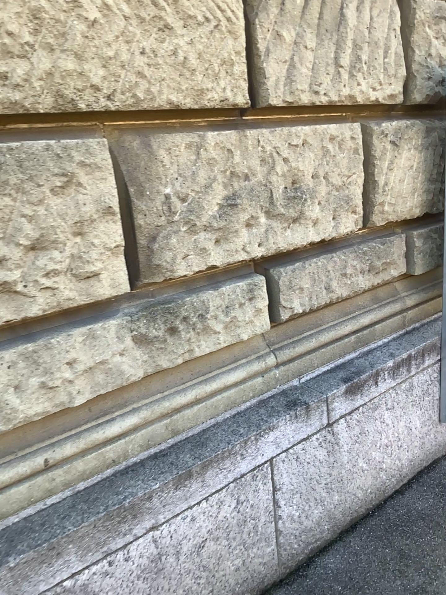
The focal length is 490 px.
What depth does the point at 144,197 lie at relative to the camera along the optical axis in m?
1.48

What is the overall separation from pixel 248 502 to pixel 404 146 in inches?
64.0

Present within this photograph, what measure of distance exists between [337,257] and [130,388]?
3.27ft

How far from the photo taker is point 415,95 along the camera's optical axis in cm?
219

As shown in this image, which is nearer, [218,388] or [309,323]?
[218,388]

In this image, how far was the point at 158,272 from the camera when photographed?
1528 mm

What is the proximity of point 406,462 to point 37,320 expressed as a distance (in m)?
1.89

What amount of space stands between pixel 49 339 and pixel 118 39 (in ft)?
2.72

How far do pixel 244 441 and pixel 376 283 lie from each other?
102cm

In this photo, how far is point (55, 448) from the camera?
1.41 m

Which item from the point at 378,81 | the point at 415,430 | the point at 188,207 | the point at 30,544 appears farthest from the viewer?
the point at 415,430

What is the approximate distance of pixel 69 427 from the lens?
56.6 inches

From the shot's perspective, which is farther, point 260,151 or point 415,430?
point 415,430

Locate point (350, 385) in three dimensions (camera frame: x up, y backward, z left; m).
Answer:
(-0.39, -2.01, -0.53)

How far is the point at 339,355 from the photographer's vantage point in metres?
2.15

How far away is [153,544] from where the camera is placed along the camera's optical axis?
4.86 feet

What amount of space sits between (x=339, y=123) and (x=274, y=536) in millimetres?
1627

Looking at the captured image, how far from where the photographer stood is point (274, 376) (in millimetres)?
1920

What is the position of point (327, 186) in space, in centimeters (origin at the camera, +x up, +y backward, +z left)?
(41, -194, -42)

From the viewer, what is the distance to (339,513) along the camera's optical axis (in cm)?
208

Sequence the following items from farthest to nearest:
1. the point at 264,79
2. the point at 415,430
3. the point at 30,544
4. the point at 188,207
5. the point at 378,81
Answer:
the point at 415,430 → the point at 378,81 → the point at 264,79 → the point at 188,207 → the point at 30,544

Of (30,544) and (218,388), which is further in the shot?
(218,388)

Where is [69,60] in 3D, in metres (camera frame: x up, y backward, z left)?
(0.59, -1.26, 0.39)
